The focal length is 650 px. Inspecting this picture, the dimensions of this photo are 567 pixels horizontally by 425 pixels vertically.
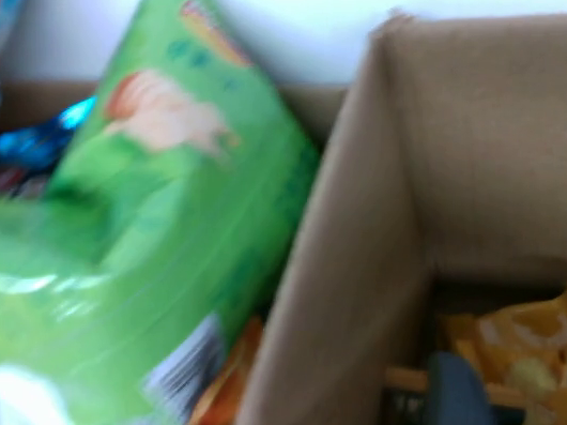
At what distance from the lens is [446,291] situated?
366mm

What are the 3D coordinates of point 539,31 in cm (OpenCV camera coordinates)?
(9.0, -6.4, 22.8)

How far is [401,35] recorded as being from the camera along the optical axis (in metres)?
0.247

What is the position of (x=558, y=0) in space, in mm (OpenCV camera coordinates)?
(103, -79, 243)

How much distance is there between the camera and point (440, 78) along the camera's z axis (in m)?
0.258

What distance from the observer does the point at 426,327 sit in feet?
1.161

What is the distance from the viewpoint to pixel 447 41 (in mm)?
243

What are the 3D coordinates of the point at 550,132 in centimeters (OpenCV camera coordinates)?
(10.9, -3.3, 26.4)

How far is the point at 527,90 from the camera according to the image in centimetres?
25.0

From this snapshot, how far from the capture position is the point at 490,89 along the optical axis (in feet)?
0.837

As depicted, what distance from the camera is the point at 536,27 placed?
22.8cm

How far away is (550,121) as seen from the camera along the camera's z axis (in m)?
0.260
